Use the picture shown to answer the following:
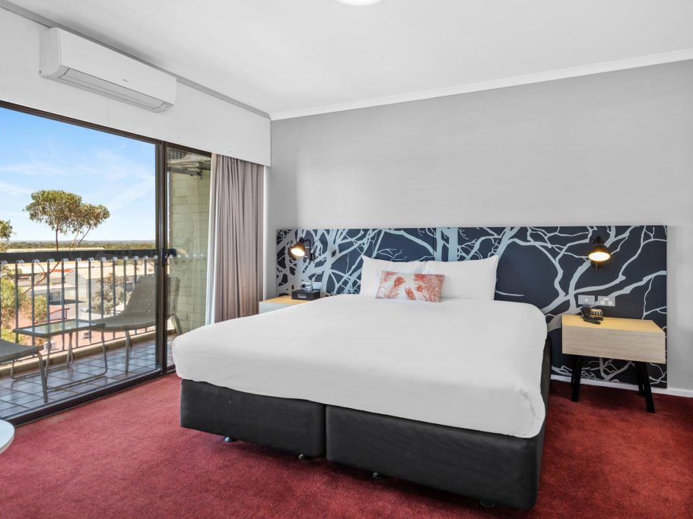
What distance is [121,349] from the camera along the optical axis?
11.7ft

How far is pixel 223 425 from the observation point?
7.35 ft

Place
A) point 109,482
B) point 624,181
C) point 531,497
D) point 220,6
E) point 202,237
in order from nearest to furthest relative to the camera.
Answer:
point 531,497 → point 109,482 → point 220,6 → point 624,181 → point 202,237

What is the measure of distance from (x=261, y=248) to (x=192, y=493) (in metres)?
3.06

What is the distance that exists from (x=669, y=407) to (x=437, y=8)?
3.15 metres

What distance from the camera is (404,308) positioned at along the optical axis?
3.08 meters

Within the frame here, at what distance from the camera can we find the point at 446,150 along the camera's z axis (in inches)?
150

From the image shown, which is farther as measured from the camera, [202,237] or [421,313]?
[202,237]

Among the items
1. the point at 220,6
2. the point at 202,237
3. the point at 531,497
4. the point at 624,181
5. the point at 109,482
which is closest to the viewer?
the point at 531,497

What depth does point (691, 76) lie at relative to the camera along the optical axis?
2996 millimetres

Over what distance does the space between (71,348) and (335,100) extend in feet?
10.5

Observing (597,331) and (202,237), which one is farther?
(202,237)

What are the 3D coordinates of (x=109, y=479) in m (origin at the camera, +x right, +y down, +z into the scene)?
(-1.16, 1.08, 2.05)

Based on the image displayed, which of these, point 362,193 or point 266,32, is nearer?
point 266,32

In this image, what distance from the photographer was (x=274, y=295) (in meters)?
4.76

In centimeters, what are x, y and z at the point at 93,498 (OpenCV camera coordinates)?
(-115, 108, 190)

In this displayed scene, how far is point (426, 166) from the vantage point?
391 cm

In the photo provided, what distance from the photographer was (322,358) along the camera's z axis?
1.97m

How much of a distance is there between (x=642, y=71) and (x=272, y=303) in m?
3.71

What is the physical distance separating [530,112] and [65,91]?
3.52m

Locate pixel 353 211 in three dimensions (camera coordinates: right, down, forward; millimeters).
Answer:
(74, -500, 4289)

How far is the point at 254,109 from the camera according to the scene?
4.47m

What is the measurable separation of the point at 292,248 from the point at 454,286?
5.89 ft
